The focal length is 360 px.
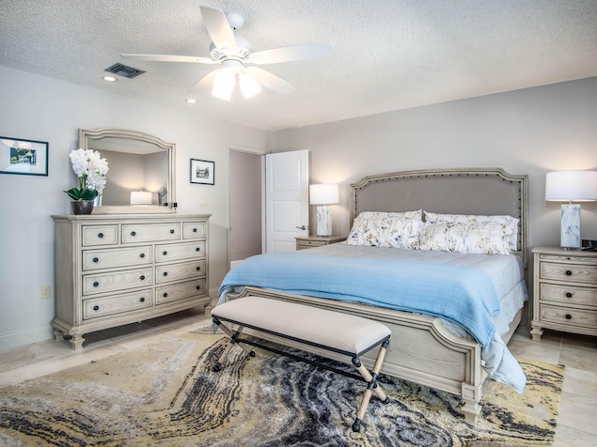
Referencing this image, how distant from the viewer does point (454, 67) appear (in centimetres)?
309

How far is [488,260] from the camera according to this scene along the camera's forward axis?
2.93 meters

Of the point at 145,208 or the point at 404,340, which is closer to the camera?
the point at 404,340

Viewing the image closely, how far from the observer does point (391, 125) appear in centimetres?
452

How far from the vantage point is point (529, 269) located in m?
3.61

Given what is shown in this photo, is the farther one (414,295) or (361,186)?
(361,186)

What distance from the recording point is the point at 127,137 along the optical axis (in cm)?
386

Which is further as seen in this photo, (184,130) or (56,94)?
(184,130)

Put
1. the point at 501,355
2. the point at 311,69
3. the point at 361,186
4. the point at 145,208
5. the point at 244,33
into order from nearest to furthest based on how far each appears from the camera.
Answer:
the point at 501,355 → the point at 244,33 → the point at 311,69 → the point at 145,208 → the point at 361,186

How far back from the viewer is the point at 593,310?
3001mm

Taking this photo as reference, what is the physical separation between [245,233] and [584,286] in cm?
551

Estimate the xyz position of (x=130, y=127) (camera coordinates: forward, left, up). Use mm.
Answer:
(3911, 1818, 1041)

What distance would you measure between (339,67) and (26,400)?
3.25m

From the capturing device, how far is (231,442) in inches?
69.9

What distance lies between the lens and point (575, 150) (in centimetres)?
342

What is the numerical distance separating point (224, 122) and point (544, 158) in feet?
12.4

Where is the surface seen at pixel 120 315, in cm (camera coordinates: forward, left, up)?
(336, 165, -85)

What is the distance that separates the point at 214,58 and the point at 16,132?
2.05 m

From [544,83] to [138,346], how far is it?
14.7 ft

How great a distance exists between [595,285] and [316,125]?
3.68 meters

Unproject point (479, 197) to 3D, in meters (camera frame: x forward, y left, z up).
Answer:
(3.89, -1.94, 0.28)

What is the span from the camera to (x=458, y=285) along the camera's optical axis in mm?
2071

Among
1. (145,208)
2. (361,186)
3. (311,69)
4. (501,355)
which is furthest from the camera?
(361,186)
